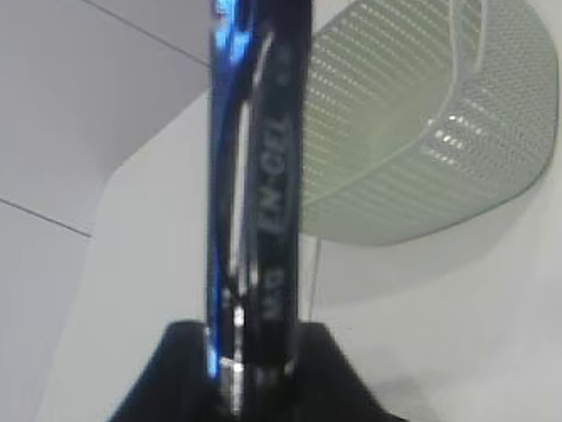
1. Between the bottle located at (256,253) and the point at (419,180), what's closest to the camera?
Bottle not visible
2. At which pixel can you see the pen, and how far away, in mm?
(256,126), 88 mm
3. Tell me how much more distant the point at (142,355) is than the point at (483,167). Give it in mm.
392 mm
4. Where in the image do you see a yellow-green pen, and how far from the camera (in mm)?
Not in frame
